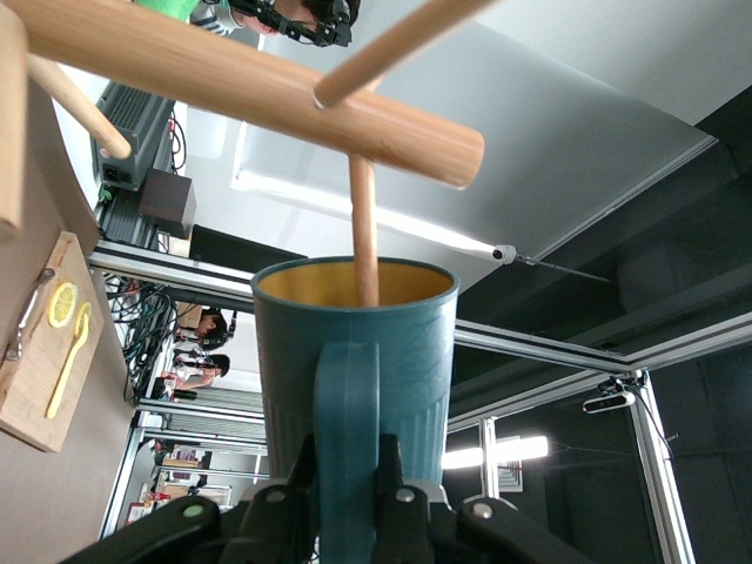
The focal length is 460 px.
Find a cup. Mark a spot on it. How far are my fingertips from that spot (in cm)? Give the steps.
Where the fingertips would meet: pixel (351, 459), depth ≈ 16.4 cm
Cup: pixel (350, 373), depth ≈ 12.9 cm
Ahead = object depth - fingertip depth = 12.9 - 16.4 = -3.5 cm
Right of the fingertips ≈ 0.2 cm
Down from the fingertips ≈ -3.8 cm
Straight-line distance = sqrt(ahead^2 + right^2 + down^2) = sqrt((-3.5)^2 + 0.2^2 + (-3.8)^2) = 5.2 cm
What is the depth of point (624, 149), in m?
2.837
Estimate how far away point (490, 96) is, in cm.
253.6
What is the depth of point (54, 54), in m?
0.137
